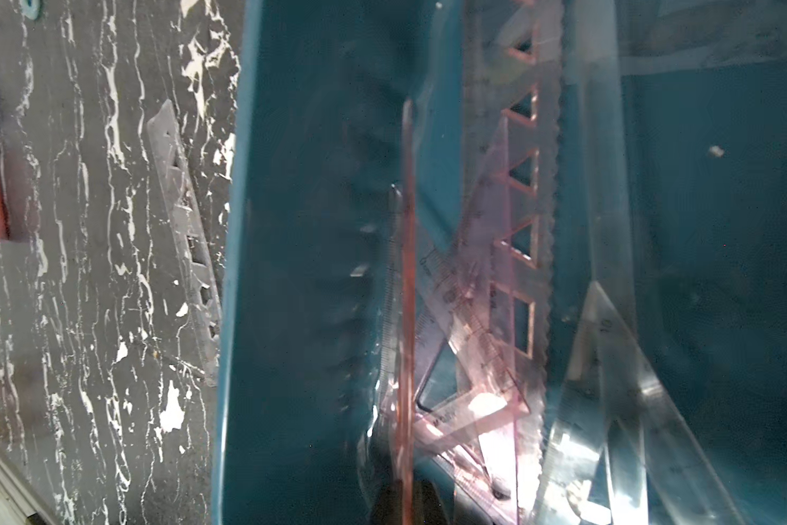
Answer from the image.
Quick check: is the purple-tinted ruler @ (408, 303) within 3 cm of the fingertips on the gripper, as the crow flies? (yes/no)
No.

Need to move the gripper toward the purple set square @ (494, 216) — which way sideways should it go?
Right.

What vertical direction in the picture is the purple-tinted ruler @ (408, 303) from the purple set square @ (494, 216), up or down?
Down.

